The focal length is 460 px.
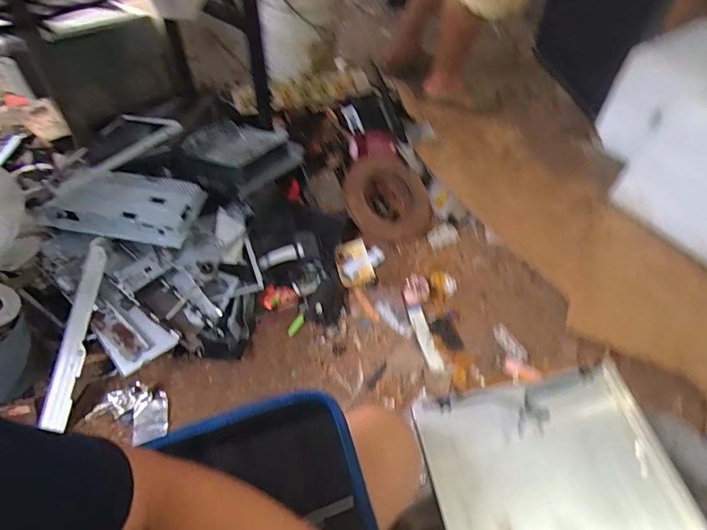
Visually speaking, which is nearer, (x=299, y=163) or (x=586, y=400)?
(x=586, y=400)

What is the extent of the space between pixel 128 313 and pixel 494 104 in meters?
1.31

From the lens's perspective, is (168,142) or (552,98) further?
(552,98)

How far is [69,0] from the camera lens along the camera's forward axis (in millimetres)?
1089

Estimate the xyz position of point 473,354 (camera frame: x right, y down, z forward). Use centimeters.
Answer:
(27.9, 20.8, 106.3)

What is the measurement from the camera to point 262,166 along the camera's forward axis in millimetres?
1110

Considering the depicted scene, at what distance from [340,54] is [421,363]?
4.066 feet

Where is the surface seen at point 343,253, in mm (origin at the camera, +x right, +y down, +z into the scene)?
(-26, -28, 1168)

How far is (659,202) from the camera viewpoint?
4.085ft

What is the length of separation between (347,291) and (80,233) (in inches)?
23.80

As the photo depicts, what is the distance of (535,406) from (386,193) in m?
0.79

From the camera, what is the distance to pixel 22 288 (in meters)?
1.00

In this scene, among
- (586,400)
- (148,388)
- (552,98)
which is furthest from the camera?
(552,98)

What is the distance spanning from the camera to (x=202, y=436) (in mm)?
388

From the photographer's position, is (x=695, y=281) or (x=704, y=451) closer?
(x=704, y=451)

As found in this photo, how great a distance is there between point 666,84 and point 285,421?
59.30 inches

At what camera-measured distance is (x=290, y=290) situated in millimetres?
1113

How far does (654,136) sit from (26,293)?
5.132 feet

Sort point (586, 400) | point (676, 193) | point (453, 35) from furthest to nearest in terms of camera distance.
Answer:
point (453, 35) → point (676, 193) → point (586, 400)

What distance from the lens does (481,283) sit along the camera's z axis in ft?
3.83

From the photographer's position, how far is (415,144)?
134.8cm

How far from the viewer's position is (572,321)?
3.560 feet

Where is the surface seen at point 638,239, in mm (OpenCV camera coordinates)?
(778, -70, 1253)
